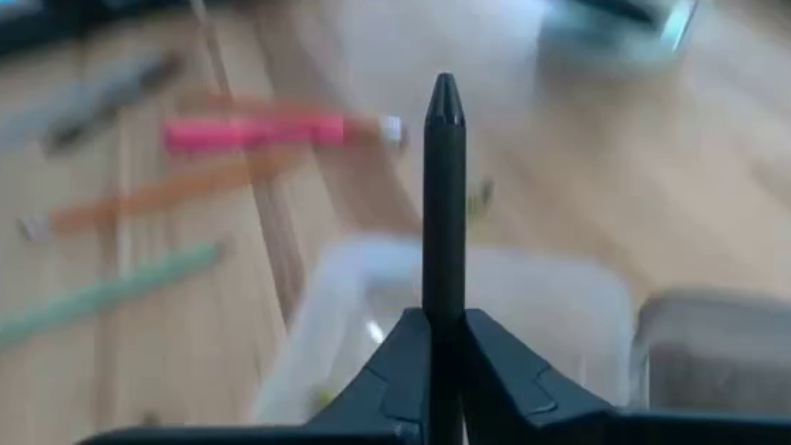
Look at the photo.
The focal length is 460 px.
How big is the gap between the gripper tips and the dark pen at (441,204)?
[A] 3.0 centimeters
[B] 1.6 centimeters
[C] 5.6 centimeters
A
